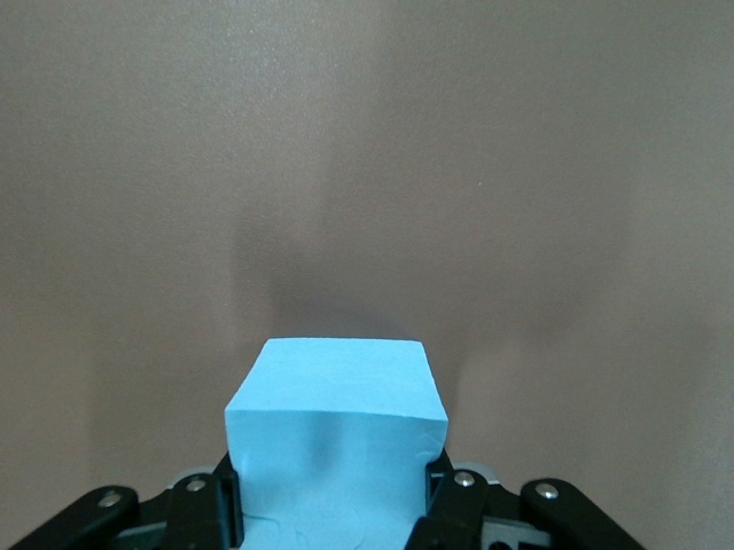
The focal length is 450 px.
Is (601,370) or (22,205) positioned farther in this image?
(601,370)

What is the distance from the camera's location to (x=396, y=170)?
0.532 feet

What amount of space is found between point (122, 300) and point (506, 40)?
0.17 m

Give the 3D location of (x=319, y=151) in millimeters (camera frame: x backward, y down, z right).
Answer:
(-160, -45, -18)

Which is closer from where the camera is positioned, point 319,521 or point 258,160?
point 319,521

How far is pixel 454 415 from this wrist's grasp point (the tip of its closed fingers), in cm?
5.0

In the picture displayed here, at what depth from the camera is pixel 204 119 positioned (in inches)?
6.17

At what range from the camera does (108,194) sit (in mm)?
161

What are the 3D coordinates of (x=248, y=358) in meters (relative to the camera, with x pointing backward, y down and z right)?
(-0.175, 0.032, -0.048)

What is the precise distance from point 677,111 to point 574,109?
1.52 inches

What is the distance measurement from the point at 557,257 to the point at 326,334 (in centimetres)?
9.5

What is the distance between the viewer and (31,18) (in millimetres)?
148

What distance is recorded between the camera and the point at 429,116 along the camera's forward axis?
0.521ft

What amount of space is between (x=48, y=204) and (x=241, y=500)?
12.7 centimetres

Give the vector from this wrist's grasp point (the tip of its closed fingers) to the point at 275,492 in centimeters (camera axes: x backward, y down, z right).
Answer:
(4.3, -0.1, -1.5)

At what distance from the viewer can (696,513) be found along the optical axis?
0.20 m

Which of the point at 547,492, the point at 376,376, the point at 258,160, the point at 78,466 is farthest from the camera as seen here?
the point at 78,466

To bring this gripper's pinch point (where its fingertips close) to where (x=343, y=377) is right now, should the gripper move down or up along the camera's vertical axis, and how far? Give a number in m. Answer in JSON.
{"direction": "up", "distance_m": 0.029}

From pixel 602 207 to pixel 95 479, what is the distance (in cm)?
23.1

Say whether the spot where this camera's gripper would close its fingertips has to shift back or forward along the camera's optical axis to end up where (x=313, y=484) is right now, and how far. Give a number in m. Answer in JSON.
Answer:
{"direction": "back", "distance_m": 0.043}

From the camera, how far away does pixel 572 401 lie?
0.18 metres

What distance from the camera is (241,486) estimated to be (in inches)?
4.74

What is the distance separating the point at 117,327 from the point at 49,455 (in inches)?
2.52

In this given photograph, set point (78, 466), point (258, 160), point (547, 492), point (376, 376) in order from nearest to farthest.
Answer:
point (547, 492), point (376, 376), point (258, 160), point (78, 466)

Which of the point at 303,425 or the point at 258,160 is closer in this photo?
the point at 303,425

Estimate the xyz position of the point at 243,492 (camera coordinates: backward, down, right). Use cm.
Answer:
(-12.0, 5.9, -3.4)

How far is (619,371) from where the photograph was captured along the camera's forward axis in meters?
0.18
